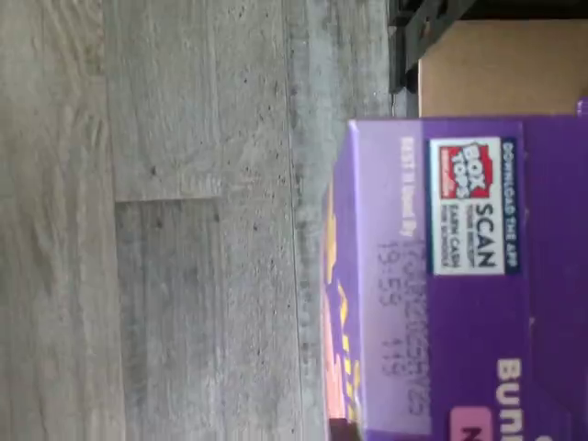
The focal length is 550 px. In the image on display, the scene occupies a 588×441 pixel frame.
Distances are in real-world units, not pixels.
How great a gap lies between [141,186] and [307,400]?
220mm

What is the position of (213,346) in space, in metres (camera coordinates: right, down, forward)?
(-0.072, 0.094, 0.450)

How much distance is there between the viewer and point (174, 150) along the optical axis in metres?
0.445

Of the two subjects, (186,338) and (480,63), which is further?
(186,338)

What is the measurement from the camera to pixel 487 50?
0.384 meters

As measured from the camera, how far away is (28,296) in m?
0.439

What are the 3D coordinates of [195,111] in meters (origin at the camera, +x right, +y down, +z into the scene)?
(-0.086, -0.095, 0.446)

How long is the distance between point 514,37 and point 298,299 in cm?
25.1

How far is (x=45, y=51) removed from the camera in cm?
43.7

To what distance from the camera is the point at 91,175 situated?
441 millimetres

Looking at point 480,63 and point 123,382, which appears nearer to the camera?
point 480,63

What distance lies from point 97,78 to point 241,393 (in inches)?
10.88

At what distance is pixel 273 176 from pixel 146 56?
5.42 inches

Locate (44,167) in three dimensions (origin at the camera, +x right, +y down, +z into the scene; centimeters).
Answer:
(-20.2, -4.9, 43.9)

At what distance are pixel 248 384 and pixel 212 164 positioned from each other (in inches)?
7.12

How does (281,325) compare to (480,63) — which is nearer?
(480,63)

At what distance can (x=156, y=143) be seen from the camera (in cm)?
44.4

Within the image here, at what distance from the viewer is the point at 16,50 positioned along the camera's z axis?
43.5 centimetres

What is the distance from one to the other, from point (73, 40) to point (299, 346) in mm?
303

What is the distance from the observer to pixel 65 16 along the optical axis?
0.438 m

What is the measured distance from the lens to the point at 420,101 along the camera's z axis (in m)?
0.386
